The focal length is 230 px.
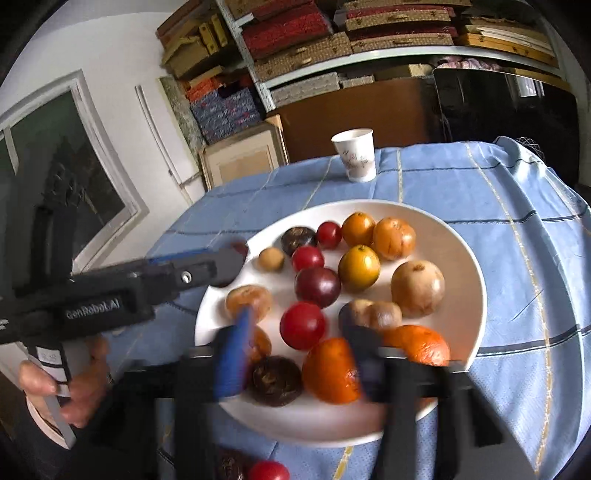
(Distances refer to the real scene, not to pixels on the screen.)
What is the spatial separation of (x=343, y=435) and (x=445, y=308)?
12.2cm

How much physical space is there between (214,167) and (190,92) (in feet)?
2.167

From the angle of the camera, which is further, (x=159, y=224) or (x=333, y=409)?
(x=159, y=224)

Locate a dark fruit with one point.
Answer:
(229, 467)

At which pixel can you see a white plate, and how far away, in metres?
(465, 259), 0.152 metres

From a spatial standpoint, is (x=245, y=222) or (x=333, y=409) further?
(x=245, y=222)

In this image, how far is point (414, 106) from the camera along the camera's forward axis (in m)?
0.831

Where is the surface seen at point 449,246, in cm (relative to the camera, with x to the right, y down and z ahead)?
(13.9, -0.5, 17.4)

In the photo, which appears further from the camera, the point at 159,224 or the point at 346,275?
the point at 159,224

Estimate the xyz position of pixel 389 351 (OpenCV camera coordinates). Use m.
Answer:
(0.035, 0.038, 0.075)

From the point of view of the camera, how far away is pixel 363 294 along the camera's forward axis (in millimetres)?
198

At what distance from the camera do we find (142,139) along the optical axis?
106.3cm

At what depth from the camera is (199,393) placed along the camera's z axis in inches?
2.19

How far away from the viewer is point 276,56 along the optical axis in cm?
88.0

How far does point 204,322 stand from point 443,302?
0.701ft

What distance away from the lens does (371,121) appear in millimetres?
970

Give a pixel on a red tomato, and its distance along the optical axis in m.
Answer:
[303, 325], 0.147 m

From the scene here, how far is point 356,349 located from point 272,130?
4.260 feet

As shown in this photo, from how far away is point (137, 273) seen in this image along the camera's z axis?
8.2 centimetres

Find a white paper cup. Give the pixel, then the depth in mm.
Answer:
(357, 155), 347 mm

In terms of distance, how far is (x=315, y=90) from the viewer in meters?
1.011
